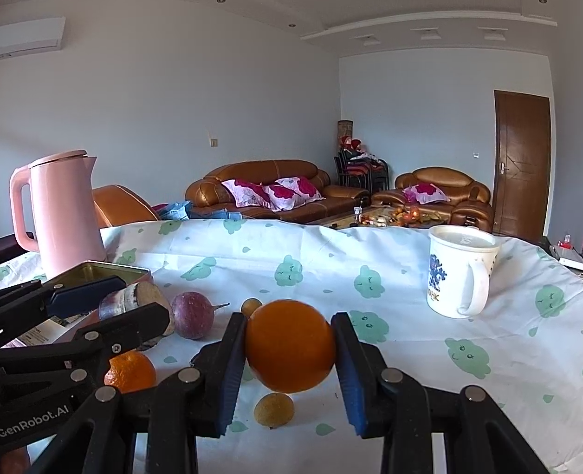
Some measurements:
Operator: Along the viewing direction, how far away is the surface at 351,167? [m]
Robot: 4.043 m.
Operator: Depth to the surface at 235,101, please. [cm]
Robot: 302.2 cm.
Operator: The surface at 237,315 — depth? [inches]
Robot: 4.5 in.
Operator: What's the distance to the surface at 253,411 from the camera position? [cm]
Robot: 18.6 cm.
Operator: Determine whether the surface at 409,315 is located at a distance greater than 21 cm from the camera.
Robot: Yep.
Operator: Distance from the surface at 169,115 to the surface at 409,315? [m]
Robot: 2.863 m.
